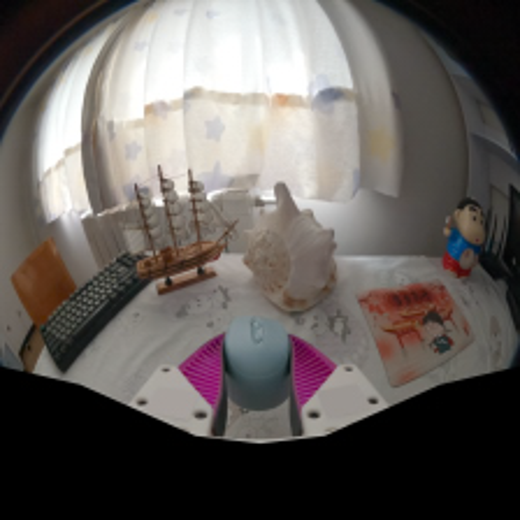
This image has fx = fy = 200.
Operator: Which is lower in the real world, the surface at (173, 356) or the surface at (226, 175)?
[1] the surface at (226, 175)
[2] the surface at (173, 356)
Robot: [2] the surface at (173, 356)
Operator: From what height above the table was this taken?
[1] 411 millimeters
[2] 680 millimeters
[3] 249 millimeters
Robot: [3] 249 millimeters
